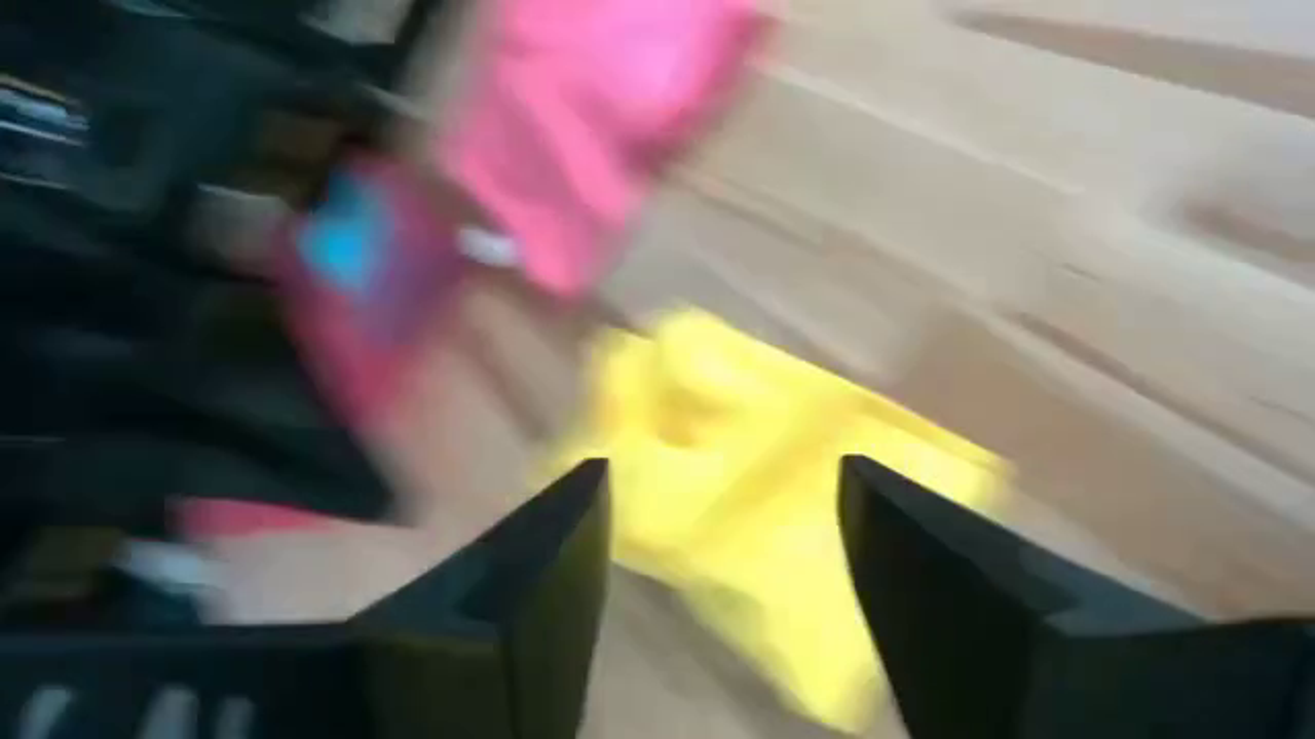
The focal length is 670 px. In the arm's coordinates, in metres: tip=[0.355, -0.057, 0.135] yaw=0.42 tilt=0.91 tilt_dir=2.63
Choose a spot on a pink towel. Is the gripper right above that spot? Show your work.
Pink towel: pixel (605, 72)
Going straight down, the gripper lands at: (970, 542)
Gap right in the image ≈ -0.144 m
Gap up in the image ≈ 0.247 m
Image right, in the arm's axes = (cos(yaw), sin(yaw)) = (cos(0.42), sin(0.42)) = (0.913, 0.408)
Image up, in the arm's axes = (-sin(yaw), cos(yaw)) = (-0.408, 0.913)
Move = gap right * image right + gap up * image up = -0.144 * (0.913, 0.408) + 0.247 * (-0.408, 0.913) = (-0.232, 0.167) m
Target = tip + move = (0.355, -0.057) + (-0.232, 0.167) = (0.123, 0.110) m
Distance to move = sqrt((-0.232)^2 + 0.167^2) = 0.286 m
Lined up (within 0.02 m)? 0.286 >= 0.02, so no
